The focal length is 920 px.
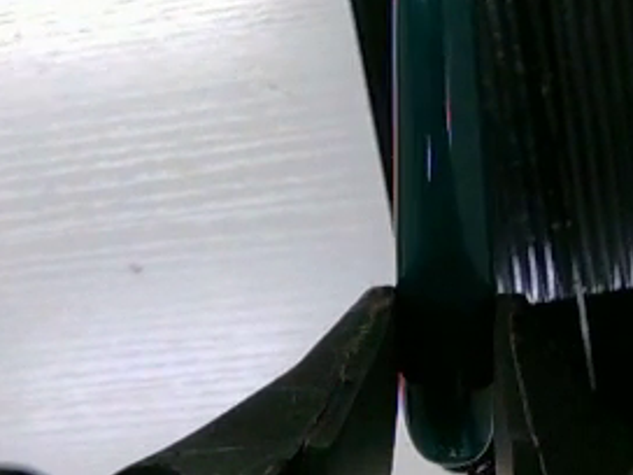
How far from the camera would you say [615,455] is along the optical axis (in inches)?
3.12

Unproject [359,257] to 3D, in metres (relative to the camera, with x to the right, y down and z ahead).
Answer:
(0.014, 0.006, 0.279)

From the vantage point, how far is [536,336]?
118 millimetres

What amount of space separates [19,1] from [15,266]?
7.9cm

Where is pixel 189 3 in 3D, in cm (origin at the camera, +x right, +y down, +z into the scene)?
(-3.4, -6.5, 26.1)

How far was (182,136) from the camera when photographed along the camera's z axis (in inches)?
10.79

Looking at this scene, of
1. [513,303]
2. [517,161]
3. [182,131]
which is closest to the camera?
[513,303]

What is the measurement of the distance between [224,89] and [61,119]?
4.8 centimetres

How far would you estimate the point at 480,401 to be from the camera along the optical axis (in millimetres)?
145

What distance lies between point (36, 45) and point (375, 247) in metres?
0.112

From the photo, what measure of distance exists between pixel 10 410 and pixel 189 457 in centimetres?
24.5

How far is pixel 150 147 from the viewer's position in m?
0.276

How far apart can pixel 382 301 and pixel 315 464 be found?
0.059m

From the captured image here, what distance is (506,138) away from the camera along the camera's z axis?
0.814ft

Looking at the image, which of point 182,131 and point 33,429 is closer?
point 182,131

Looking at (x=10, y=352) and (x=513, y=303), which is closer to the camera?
(x=513, y=303)

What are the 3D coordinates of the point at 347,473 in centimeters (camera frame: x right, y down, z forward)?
(0.3, 2.1, 8.2)

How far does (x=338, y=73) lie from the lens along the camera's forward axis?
0.858ft

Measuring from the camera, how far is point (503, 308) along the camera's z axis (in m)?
0.131

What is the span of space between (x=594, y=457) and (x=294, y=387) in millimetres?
36

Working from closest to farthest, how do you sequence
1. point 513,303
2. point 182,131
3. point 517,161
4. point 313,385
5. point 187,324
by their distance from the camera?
1. point 313,385
2. point 513,303
3. point 517,161
4. point 182,131
5. point 187,324

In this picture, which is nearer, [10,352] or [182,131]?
[182,131]

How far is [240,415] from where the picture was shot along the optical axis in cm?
9.7
